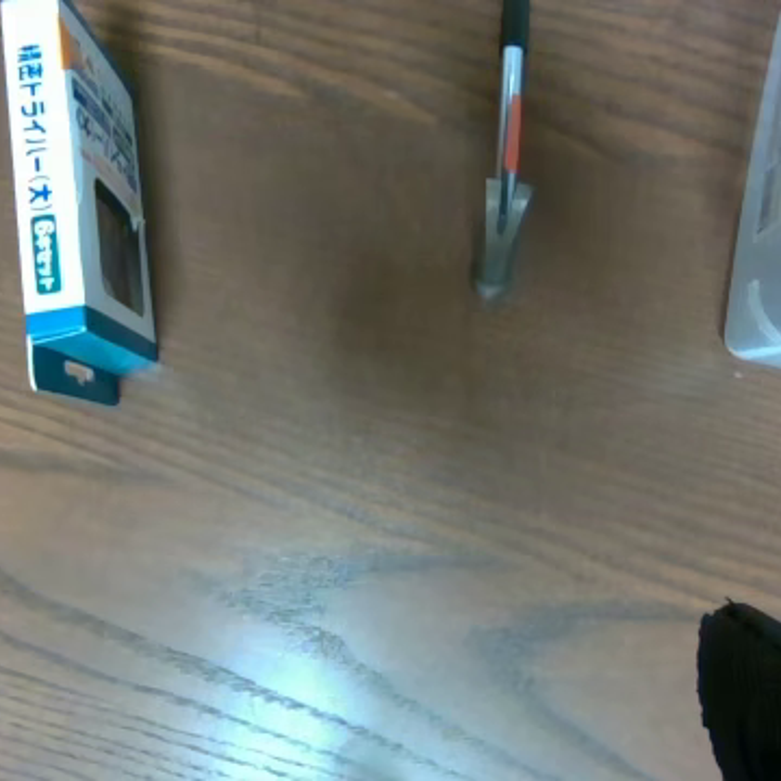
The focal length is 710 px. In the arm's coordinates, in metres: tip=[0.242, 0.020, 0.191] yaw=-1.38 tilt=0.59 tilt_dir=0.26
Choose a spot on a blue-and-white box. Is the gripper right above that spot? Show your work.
Blue-and-white box: at (79, 207)
Spot straight below the gripper: (370, 535)
Error right in the picture: about -0.099 m
Error up in the picture: about 0.113 m
Picture right, in the arm's axes = (cos(yaw), sin(yaw)) = (cos(-1.38), sin(-1.38)) = (0.190, -0.982)
Picture up, in the arm's axes = (-sin(yaw), cos(yaw)) = (0.982, 0.190)
Move = error right * picture right + error up * picture up = -0.099 * (0.190, -0.982) + 0.113 * (0.982, 0.190) = (0.092, 0.119) m
New position = tip + move = (0.242, 0.020) + (0.092, 0.119) = (0.334, 0.139) m
Length of the move = sqrt(0.092^2 + 0.119^2) = 0.150 m
Lined up (within 0.02 m)? 0.150 >= 0.02, so no
